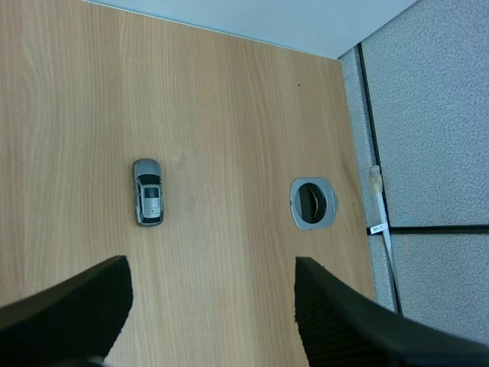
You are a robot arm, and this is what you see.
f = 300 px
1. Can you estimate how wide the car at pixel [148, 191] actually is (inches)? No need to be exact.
1
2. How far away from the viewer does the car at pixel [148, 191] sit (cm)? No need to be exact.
29
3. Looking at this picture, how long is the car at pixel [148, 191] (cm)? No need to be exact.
7
